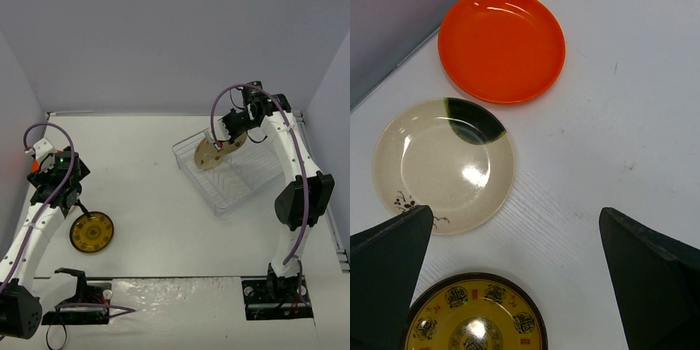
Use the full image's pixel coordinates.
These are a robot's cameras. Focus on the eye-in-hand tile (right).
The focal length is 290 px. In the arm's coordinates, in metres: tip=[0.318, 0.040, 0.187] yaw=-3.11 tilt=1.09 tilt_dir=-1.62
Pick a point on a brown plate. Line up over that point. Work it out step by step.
Brown plate: at (475, 321)
Where the gripper would land: (498, 225)
Offset right in the picture ≈ -0.021 m
Offset up in the picture ≈ -0.099 m
Picture right, in the arm's axes = (cos(yaw), sin(yaw)) = (cos(-3.11), sin(-3.11)) = (-1.000, -0.032)
Picture up, in the arm's axes = (-sin(yaw), cos(yaw)) = (0.032, -1.000)
Move = offset right × picture right + offset up × picture up = -0.021 × (-1.000, -0.032) + (-0.099) × (0.032, -1.000) = (0.018, 0.100) m
Target = tip + move = (0.318, 0.040) + (0.018, 0.100) = (0.336, 0.140) m
Length of the move = √(0.018² + 0.100²) = 0.102 m
Already lined up (within 0.02 m)? 0.102 ≥ 0.02, so no
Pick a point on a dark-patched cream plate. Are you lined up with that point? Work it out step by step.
Dark-patched cream plate: at (443, 164)
Where the gripper would land: (498, 225)
Offset right in the picture ≈ -0.062 m
Offset up in the picture ≈ 0.066 m
Picture right, in the arm's axes = (cos(yaw), sin(yaw)) = (cos(-3.11), sin(-3.11)) = (-1.000, -0.032)
Picture up, in the arm's axes = (-sin(yaw), cos(yaw)) = (0.032, -1.000)
Move = offset right × picture right + offset up × picture up = -0.062 × (-1.000, -0.032) + 0.066 × (0.032, -1.000) = (0.064, -0.064) m
Target = tip + move = (0.318, 0.040) + (0.064, -0.064) = (0.382, -0.024) m
Length of the move = √(0.064² + (-0.064)²) = 0.091 m
Lined up (within 0.02 m)? 0.091 ≥ 0.02, so no
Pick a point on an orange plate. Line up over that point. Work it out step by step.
Orange plate: at (501, 47)
Where the gripper would land: (498, 225)
Offset right in the picture ≈ -0.001 m
Offset up in the picture ≈ 0.214 m
Picture right, in the arm's axes = (cos(yaw), sin(yaw)) = (cos(-3.11), sin(-3.11)) = (-1.000, -0.032)
Picture up, in the arm's axes = (-sin(yaw), cos(yaw)) = (0.032, -1.000)
Move = offset right × picture right + offset up × picture up = -0.001 × (-1.000, -0.032) + 0.214 × (0.032, -1.000) = (0.008, -0.214) m
Target = tip + move = (0.318, 0.040) + (0.008, -0.214) = (0.326, -0.174) m
Length of the move = √(0.008² + (-0.214)²) = 0.214 m
Already lined up (within 0.02 m)? 0.214 ≥ 0.02, so no
